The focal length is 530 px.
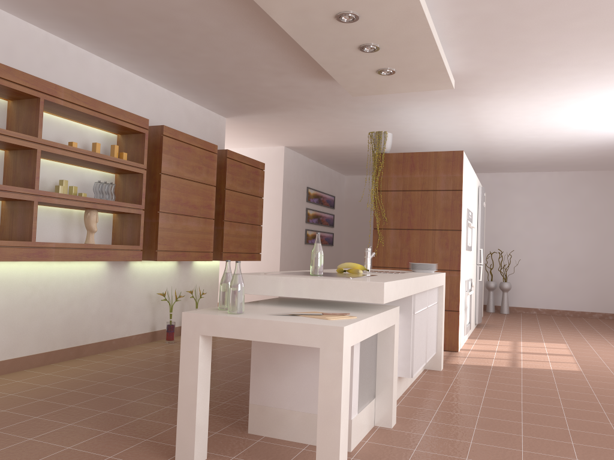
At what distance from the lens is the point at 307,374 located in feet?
8.47

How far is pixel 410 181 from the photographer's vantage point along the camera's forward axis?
548 centimetres

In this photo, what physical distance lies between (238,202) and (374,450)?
3.83 meters

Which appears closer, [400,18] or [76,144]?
[400,18]

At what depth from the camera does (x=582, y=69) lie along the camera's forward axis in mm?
4335

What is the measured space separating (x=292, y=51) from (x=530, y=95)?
2.42m

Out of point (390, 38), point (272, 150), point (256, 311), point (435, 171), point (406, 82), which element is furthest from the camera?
point (272, 150)

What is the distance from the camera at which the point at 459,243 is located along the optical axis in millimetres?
5270

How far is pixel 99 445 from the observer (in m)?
2.44

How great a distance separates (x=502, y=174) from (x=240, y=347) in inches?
257

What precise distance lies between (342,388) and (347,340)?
0.18 m

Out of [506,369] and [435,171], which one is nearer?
[506,369]

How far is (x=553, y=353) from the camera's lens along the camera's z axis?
17.5ft

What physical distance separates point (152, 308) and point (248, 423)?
109 inches

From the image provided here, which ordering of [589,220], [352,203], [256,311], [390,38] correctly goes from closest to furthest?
[256,311] → [390,38] → [589,220] → [352,203]

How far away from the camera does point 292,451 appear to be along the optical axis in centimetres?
246

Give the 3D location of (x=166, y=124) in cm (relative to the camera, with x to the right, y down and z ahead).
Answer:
(-140, -106, 531)

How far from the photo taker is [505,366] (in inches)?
181

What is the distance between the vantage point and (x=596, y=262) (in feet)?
29.5

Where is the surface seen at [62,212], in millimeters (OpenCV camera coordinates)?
(-1858, -135, 4044)

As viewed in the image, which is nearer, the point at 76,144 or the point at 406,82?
the point at 76,144

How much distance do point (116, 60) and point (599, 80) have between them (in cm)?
414

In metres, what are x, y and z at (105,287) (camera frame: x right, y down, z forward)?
(-1.73, 0.50, 4.57)
